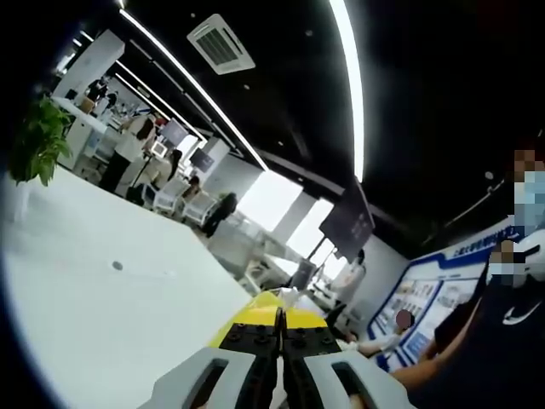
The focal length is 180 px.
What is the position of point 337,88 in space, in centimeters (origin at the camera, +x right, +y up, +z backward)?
(71.9, 174.1, -177.4)

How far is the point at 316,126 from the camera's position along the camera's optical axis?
9.200 ft

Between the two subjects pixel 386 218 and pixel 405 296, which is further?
pixel 386 218

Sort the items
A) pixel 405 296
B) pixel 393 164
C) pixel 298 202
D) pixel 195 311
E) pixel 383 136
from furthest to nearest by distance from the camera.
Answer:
pixel 298 202 → pixel 405 296 → pixel 393 164 → pixel 383 136 → pixel 195 311

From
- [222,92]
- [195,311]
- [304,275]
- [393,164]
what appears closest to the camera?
[195,311]

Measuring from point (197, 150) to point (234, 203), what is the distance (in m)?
1.530

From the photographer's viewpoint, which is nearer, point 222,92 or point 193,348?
point 193,348

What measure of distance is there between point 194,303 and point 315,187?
4.760 meters

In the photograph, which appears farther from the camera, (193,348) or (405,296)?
(405,296)

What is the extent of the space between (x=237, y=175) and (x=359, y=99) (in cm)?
546.6

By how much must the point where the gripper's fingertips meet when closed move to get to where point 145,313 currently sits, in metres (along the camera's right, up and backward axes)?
(-0.361, -0.191, -0.205)

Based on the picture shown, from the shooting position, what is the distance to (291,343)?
6.6 centimetres

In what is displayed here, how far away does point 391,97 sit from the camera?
1369 millimetres

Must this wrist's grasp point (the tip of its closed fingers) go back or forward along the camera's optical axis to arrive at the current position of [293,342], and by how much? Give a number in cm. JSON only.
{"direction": "back", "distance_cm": 5.7}

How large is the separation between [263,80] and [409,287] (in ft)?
15.177

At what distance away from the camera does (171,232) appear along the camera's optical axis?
0.923m

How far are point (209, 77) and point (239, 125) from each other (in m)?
1.624

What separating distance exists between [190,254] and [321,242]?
77.4 cm

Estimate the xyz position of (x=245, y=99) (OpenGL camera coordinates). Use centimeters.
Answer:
(-74.2, 252.1, -300.4)

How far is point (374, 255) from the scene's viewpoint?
4.249 meters

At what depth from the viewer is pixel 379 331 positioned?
2574 mm

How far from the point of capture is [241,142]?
5437 millimetres

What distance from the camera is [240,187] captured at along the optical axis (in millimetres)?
6017

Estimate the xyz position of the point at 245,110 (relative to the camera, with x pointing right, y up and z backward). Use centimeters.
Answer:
(-81.3, 251.4, -341.5)

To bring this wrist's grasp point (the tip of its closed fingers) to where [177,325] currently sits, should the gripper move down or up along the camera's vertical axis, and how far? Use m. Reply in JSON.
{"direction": "down", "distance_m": 0.240}

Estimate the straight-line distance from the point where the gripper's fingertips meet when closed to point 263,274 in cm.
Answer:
230.3

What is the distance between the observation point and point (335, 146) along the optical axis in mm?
3022
